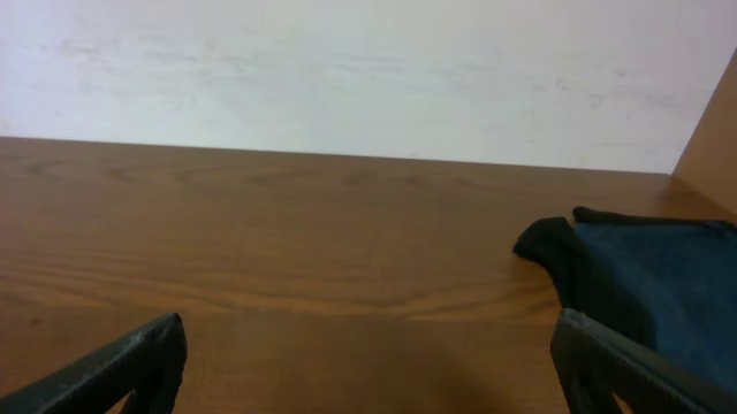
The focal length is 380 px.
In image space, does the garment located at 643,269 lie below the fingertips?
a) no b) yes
a) no
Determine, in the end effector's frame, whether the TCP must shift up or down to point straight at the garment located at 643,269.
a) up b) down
b) down
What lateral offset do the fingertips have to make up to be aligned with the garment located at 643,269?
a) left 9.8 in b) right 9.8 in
b) right 9.8 in
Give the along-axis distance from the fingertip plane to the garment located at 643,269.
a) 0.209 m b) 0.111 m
a) 0.209 m
